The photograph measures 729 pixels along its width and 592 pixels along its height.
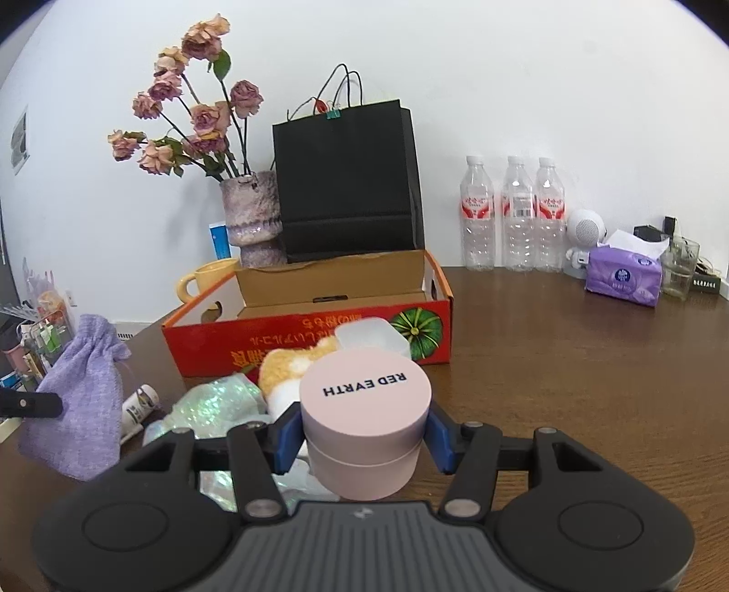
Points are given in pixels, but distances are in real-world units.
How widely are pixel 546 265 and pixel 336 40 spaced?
64.6 cm

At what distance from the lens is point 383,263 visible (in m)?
0.531

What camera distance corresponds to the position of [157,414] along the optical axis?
0.314m

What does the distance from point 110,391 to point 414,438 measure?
0.229 m

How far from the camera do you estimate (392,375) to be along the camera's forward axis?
5.14 inches

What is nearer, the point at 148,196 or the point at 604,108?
the point at 604,108

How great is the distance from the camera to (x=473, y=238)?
0.611 meters

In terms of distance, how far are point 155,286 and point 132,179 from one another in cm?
37.2

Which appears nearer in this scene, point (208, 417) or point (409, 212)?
point (208, 417)

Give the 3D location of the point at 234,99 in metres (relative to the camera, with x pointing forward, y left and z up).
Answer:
(0.474, 0.234, 0.412)

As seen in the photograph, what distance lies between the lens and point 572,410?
9.98 inches

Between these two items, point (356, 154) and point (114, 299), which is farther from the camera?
point (114, 299)

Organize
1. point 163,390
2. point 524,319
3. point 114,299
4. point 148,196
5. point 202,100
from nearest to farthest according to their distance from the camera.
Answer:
1. point 163,390
2. point 524,319
3. point 202,100
4. point 148,196
5. point 114,299

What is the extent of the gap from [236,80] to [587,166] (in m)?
0.809

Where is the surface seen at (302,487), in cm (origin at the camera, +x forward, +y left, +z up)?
(18.7, 3.8, -9.6)

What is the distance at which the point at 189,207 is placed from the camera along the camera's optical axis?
2.639 feet

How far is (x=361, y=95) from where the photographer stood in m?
0.546

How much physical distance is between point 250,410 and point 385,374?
0.147m

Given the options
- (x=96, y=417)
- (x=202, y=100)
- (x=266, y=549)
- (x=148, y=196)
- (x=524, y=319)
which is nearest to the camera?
(x=266, y=549)

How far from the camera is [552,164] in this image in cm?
50.6

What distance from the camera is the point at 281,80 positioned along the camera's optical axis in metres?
0.593

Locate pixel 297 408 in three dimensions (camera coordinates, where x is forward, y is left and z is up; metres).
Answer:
(0.127, 0.026, -0.031)

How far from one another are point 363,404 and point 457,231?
2.012 feet
